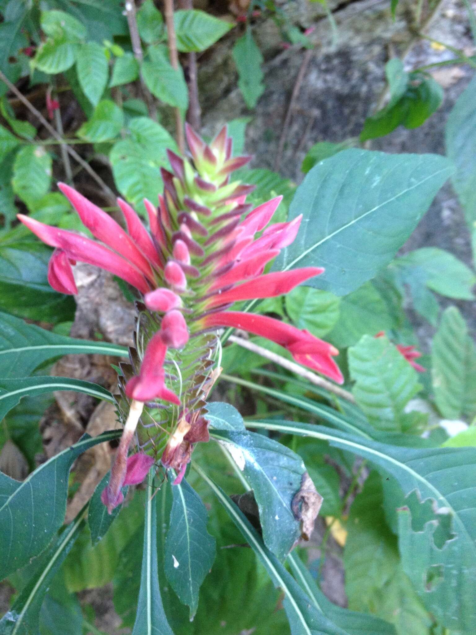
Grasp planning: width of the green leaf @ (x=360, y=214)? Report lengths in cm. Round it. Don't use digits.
six centimetres
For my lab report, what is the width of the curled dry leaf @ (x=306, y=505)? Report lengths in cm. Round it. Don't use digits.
one centimetre
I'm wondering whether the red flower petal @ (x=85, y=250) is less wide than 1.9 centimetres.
yes
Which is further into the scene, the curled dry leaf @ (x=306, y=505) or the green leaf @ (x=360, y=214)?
the green leaf
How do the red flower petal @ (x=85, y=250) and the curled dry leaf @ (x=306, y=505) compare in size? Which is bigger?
the red flower petal
